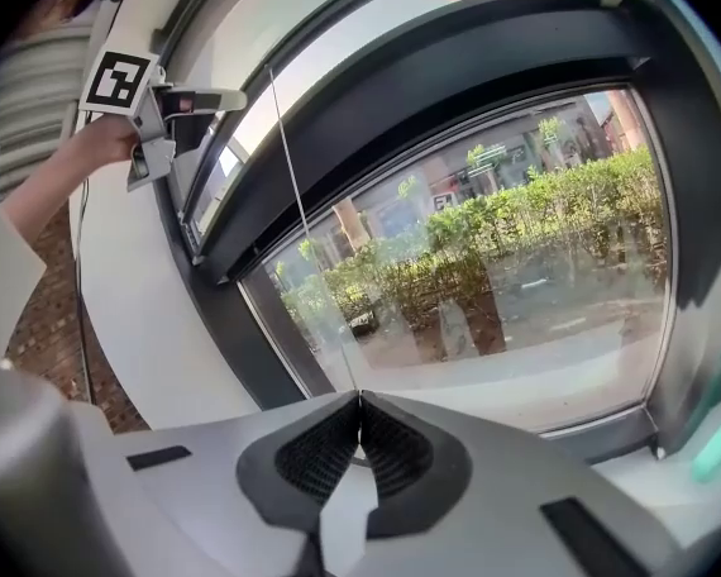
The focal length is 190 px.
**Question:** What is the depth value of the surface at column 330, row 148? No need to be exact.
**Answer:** about 18 cm

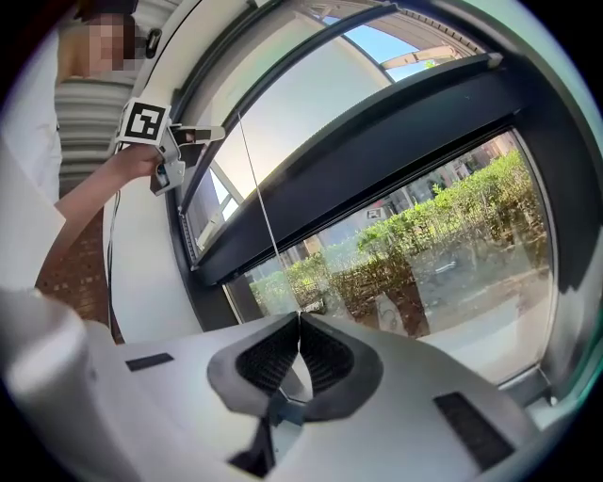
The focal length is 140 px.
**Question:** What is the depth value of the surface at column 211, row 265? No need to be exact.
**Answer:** about 35 cm

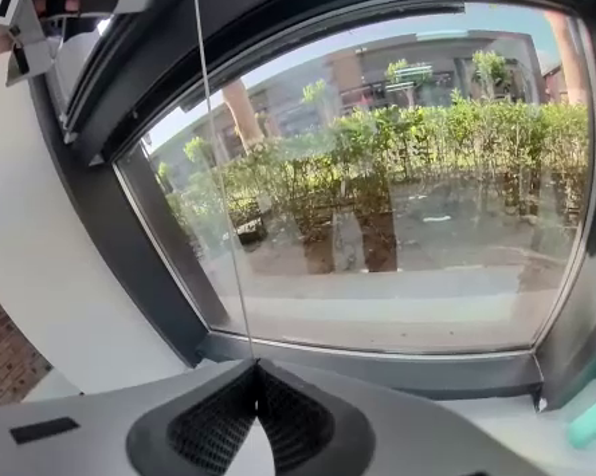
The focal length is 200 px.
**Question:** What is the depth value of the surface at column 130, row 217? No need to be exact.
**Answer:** about 39 cm

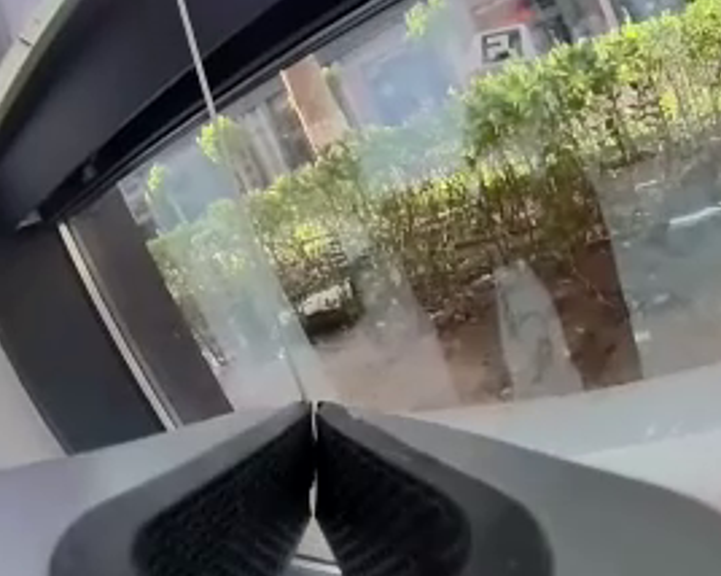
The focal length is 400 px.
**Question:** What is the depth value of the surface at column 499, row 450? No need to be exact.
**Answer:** about 9 cm

